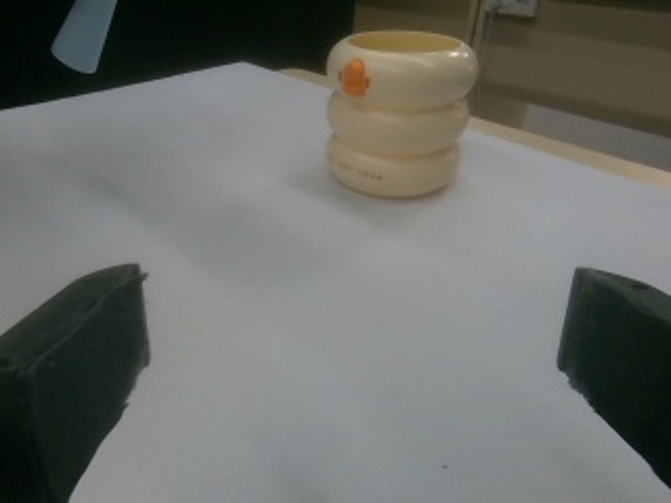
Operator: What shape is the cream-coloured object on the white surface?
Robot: It is roughly cylindrical, with three rounded, bulging rings stacked one above another.
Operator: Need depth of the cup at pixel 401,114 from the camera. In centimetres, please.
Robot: 29.7cm
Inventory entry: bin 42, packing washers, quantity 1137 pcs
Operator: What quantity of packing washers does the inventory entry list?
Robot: 1137 pcs
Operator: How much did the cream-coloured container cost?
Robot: I can't tell its price from what I see.
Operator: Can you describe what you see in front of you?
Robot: I see a white surface with a glossy, ringed, cream-coloured container standing towards the back, marked with an orange design. My two dark gripper fingers show at the left and right edges. Behind the surface there is a dark area on the left and a tan wall on the right.
